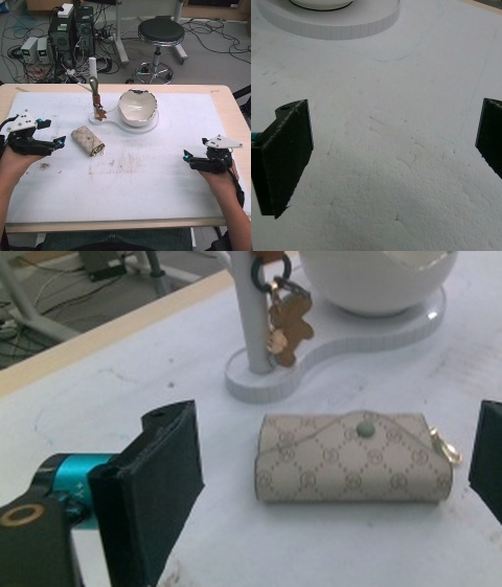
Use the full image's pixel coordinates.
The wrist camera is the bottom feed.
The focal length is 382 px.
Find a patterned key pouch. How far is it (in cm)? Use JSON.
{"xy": [352, 461], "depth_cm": 21.3}
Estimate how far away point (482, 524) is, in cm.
21.5
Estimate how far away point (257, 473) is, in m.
0.212
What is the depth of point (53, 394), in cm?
30.6
